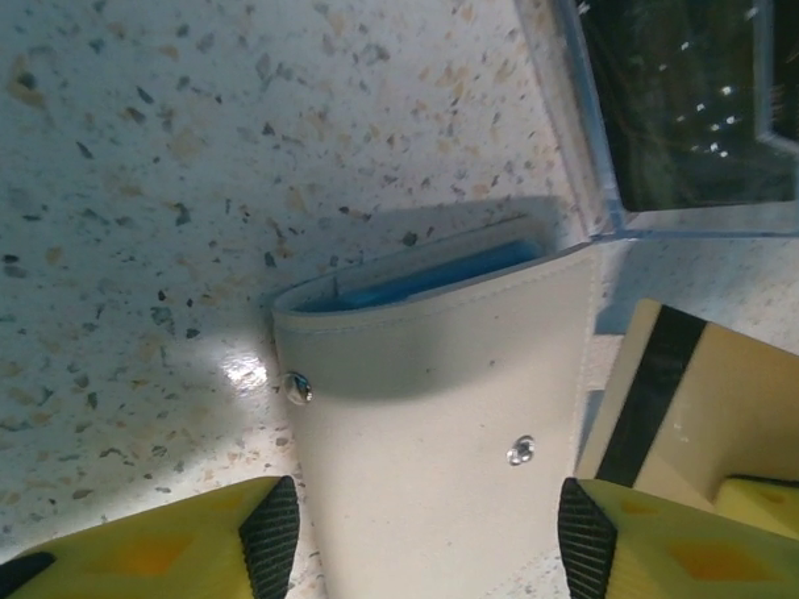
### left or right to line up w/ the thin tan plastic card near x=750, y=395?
right

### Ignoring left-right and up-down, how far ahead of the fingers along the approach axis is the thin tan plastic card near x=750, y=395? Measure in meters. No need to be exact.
0.05

